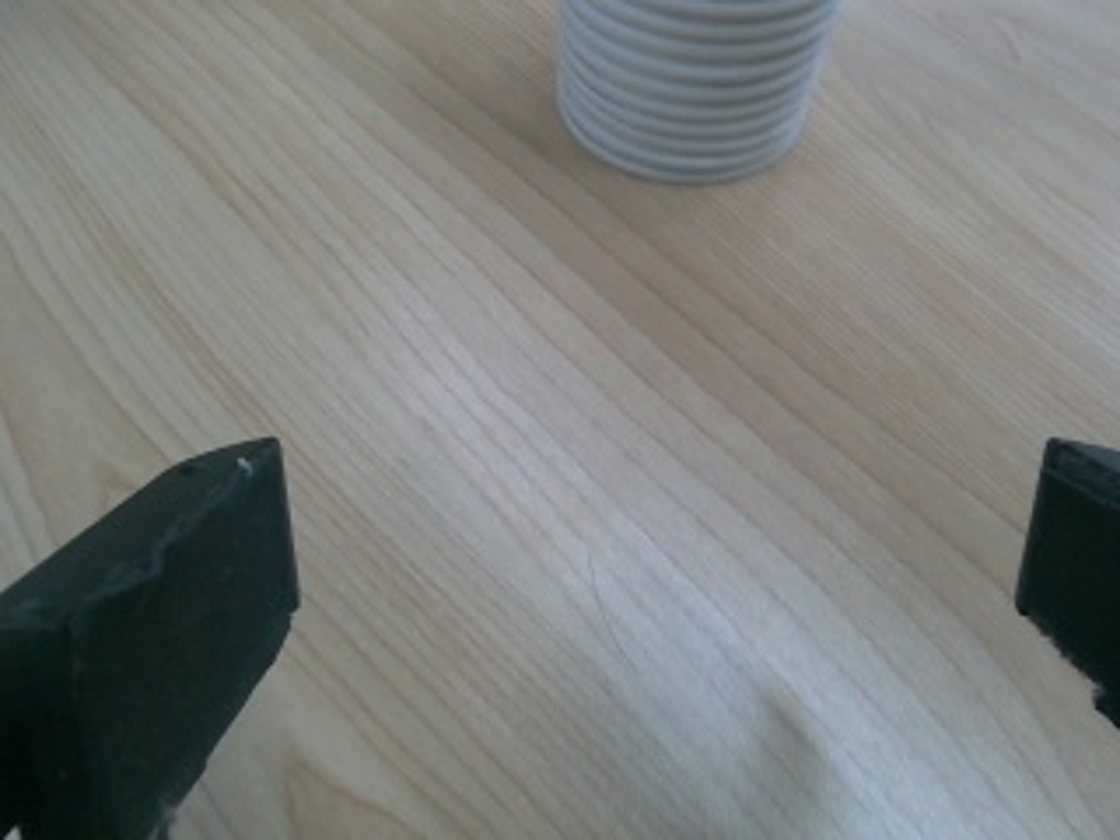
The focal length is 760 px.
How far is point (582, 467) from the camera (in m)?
0.161
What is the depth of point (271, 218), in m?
0.194
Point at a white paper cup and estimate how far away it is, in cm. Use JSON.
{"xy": [687, 75], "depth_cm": 17.8}
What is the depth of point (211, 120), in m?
0.212
